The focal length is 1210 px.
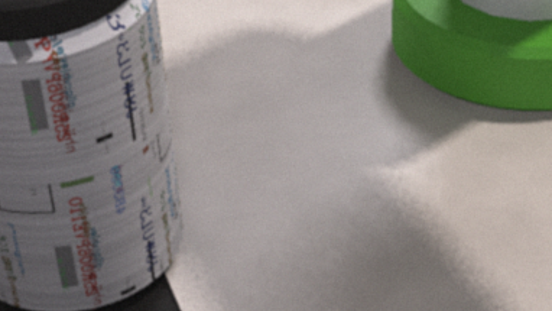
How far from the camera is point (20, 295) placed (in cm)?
46.5

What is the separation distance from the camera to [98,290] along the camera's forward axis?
0.463 meters

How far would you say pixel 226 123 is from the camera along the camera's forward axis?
57.5cm

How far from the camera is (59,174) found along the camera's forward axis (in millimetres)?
428

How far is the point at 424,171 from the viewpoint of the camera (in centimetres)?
53.9

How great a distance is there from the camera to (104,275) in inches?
18.12

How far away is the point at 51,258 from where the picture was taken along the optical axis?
45.0 cm

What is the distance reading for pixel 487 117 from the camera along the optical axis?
570 millimetres

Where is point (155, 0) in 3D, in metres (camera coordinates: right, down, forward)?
(-0.043, -0.056, 0.436)

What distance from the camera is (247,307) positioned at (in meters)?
0.473
